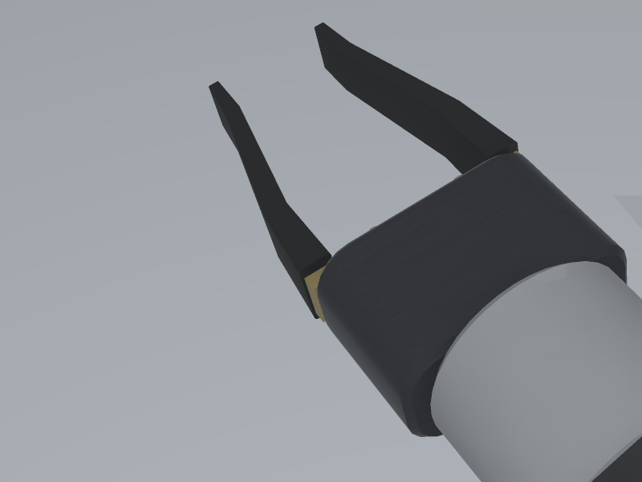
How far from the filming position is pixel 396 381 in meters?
0.398

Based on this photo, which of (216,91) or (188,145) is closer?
(216,91)

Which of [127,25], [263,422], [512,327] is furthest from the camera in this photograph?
[127,25]

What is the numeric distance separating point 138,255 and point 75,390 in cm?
8.9

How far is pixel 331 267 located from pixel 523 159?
75 mm

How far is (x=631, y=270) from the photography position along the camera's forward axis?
0.730m

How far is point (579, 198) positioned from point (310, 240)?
0.353 metres

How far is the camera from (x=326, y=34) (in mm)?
506

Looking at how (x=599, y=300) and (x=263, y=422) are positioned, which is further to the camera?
(x=263, y=422)

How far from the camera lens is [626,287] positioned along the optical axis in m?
0.395

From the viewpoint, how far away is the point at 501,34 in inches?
32.63

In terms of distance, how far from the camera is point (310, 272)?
1.430 feet

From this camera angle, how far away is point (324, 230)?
74.3 cm

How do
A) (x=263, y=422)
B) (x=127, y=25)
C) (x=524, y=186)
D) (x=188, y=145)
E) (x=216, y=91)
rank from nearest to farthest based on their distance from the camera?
(x=524, y=186) < (x=216, y=91) < (x=263, y=422) < (x=188, y=145) < (x=127, y=25)

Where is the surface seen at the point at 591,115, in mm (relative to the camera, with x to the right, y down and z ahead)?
(163, -76, 792)

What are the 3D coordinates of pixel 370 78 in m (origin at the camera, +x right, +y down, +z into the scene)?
(0.019, -0.061, 0.492)

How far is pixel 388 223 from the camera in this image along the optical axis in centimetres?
42.5

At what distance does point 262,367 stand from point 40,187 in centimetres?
17.6

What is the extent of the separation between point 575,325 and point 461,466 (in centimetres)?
30.5

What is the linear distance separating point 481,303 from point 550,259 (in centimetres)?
2.6

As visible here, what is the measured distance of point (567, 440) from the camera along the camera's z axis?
355mm

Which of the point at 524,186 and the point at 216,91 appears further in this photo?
the point at 216,91

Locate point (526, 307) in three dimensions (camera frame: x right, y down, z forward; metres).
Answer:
(0.059, 0.019, 0.379)
